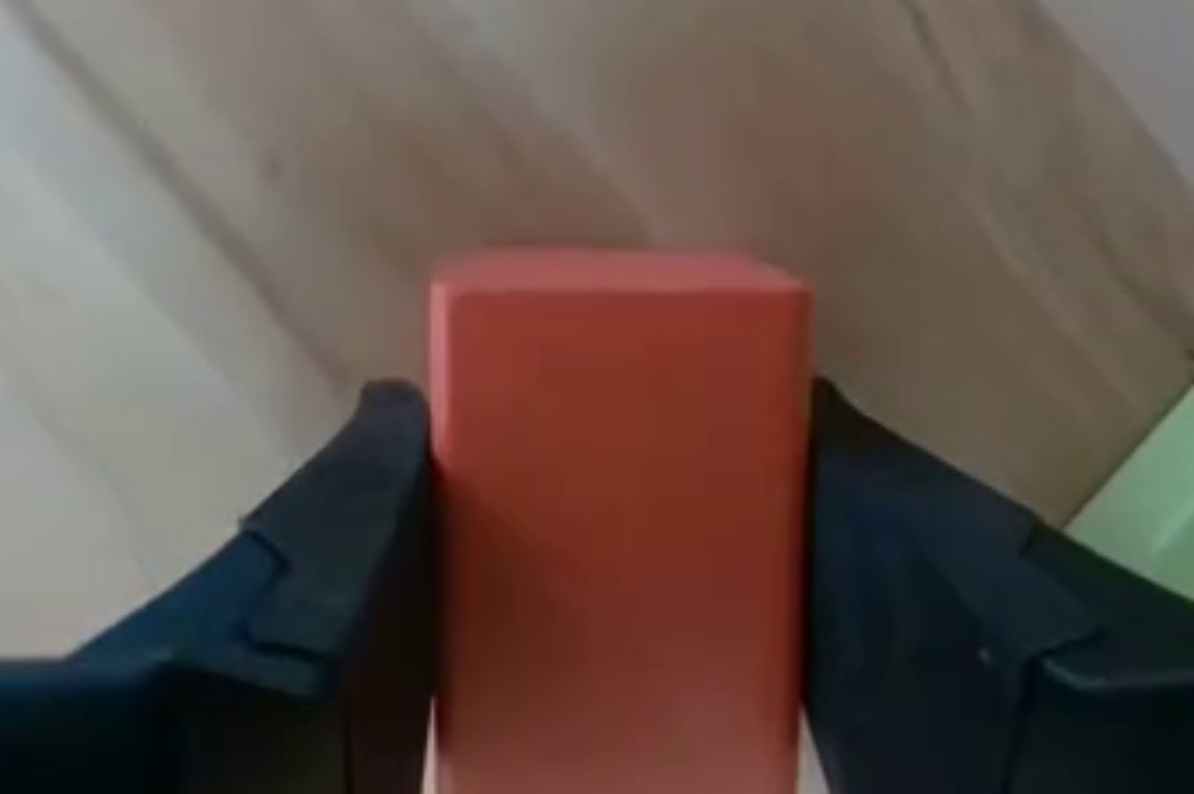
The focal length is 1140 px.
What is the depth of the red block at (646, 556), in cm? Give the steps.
Real size ~ 2.8 cm
Opposite edges: (446, 556), (803, 556)
Size in pixels = 803 - 446 = 357 px
Depth = focal length * real size / size in pixels = 1140 * 2.8 / 357 = 8.9 cm
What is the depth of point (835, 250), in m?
0.11
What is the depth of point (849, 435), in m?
0.09
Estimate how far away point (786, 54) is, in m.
0.11
